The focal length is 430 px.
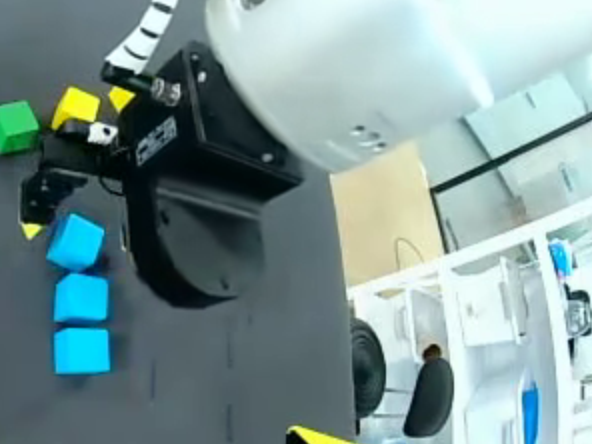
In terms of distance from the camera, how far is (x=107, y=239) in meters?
0.324

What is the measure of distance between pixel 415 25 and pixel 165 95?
0.106 meters

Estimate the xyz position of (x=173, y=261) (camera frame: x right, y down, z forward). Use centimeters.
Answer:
(-5.1, 1.6, 17.0)

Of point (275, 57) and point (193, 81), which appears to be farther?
point (193, 81)

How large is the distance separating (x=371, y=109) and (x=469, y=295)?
5.050 feet

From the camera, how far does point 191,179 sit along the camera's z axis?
0.601ft

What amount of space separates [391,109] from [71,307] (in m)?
0.235

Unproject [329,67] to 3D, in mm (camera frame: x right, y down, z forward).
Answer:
(14, -50, 131)

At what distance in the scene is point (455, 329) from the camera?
1483 millimetres

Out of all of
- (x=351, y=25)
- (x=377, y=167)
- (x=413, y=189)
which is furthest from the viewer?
(x=413, y=189)

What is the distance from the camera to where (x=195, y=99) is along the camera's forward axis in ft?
0.552

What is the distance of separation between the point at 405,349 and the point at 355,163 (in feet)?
5.049

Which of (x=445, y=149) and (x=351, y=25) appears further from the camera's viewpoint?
(x=445, y=149)

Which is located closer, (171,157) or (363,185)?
(171,157)

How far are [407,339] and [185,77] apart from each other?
1575 millimetres

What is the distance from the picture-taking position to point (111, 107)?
38.1cm

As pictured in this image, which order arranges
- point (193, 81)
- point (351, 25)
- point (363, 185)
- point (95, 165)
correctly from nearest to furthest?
point (351, 25)
point (193, 81)
point (95, 165)
point (363, 185)

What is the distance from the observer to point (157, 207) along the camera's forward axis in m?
0.172

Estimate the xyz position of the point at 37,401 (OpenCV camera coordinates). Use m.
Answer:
(-0.172, 0.123, 0.230)

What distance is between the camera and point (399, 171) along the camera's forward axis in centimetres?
325.2

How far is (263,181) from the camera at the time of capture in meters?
0.199

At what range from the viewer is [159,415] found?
0.301 m

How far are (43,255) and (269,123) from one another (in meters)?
0.225
